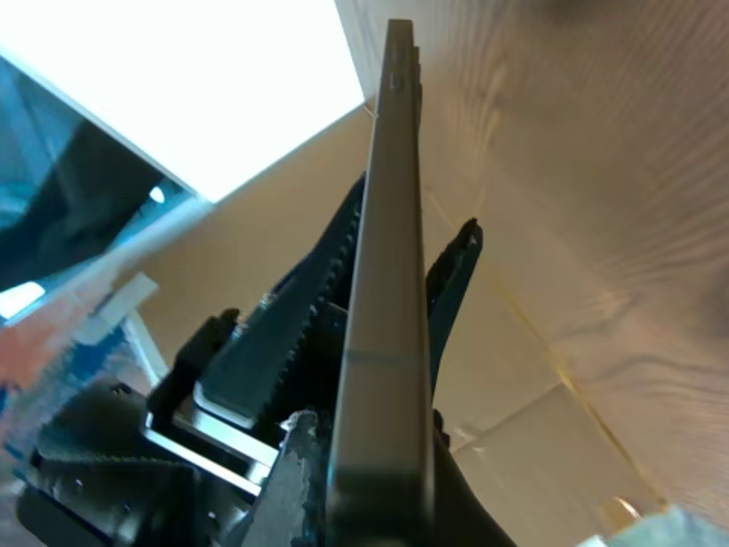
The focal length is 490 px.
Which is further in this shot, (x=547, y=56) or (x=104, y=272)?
(x=104, y=272)

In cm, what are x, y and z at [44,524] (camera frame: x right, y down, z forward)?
(-13.5, 10.6, 20.2)

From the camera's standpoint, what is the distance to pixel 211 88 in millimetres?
678

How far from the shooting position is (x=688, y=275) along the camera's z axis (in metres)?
0.301

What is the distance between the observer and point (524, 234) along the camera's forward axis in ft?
1.756

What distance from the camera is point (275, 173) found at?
84.9 centimetres

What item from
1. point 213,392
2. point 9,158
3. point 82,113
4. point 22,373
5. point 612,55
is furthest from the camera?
point 22,373

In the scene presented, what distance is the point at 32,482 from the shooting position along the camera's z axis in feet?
0.656

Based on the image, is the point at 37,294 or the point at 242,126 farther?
the point at 37,294

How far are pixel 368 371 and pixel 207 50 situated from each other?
665 millimetres

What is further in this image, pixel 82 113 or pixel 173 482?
pixel 82 113

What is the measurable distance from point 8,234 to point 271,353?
0.845m

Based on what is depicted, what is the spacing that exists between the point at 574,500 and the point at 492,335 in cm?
27.0

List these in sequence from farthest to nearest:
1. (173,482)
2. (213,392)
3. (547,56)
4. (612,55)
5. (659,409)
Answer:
1. (659,409)
2. (547,56)
3. (612,55)
4. (173,482)
5. (213,392)

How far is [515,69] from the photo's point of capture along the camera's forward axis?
33.8cm

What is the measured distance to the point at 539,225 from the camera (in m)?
0.476

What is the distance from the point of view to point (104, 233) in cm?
88.7

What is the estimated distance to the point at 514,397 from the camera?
0.773m

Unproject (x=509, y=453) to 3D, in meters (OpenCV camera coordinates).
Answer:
(0.222, 0.276, 0.764)

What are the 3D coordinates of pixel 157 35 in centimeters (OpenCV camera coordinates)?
(-24.8, -28.4, 57.5)

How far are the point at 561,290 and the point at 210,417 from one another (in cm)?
47.3

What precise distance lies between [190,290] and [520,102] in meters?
0.627

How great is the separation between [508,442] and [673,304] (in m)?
0.490
